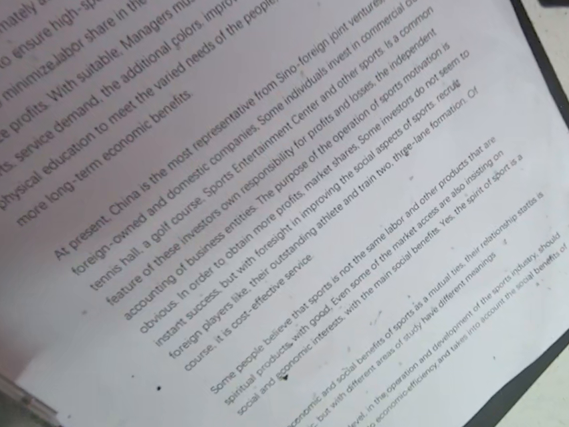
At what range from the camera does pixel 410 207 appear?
171 millimetres

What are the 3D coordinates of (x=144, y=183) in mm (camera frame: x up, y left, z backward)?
(9, 41, -161)

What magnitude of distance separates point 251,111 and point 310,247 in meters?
0.049

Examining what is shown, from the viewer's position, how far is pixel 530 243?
0.180 meters

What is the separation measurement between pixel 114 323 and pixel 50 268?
0.024 metres

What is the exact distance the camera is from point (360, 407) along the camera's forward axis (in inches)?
7.24

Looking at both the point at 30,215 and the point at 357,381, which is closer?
the point at 30,215

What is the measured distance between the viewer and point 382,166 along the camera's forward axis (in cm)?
16.7

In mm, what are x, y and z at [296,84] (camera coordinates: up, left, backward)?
(41, -5, -160)

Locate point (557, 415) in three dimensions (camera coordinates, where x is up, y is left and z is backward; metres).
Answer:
(-0.098, -0.137, -0.201)

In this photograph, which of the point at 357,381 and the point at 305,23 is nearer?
the point at 305,23

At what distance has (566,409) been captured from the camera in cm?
20.1

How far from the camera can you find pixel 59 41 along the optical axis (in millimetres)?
152

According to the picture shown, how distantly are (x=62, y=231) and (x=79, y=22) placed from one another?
5.8 cm

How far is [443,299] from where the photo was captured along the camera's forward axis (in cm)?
18.0

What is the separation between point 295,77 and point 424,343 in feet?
0.367

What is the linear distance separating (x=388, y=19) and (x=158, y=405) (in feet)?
0.492

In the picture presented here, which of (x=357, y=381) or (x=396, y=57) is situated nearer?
(x=396, y=57)

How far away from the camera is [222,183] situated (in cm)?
16.3

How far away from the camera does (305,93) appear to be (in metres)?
0.160
